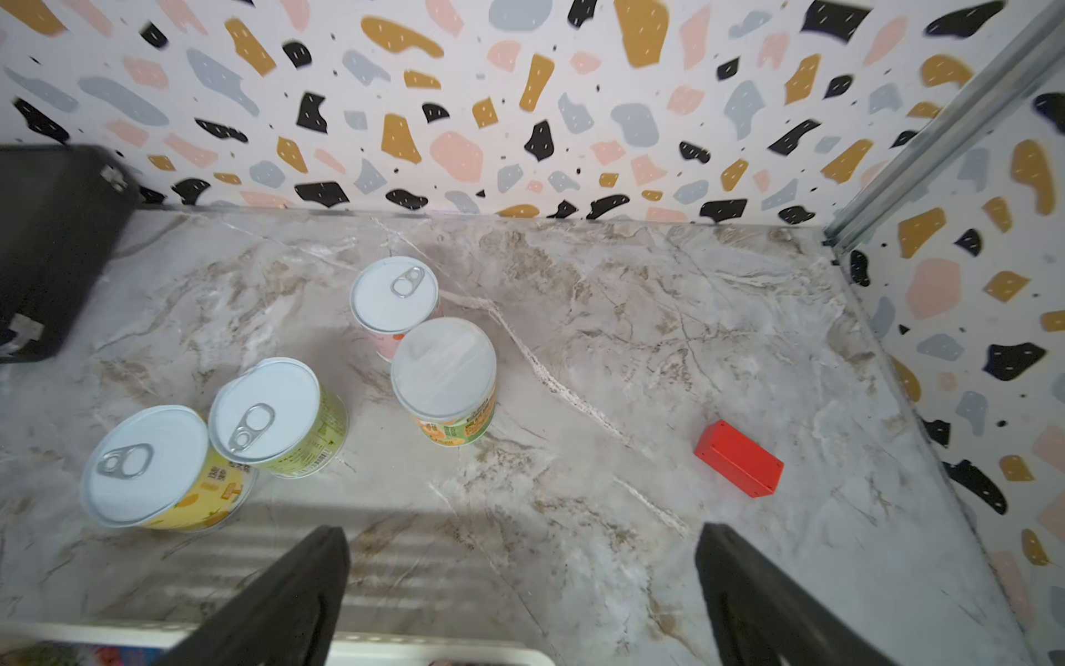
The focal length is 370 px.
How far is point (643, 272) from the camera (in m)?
0.429
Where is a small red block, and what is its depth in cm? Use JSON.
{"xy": [738, 459], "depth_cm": 31.0}
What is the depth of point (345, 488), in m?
0.309
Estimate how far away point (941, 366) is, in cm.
40.0
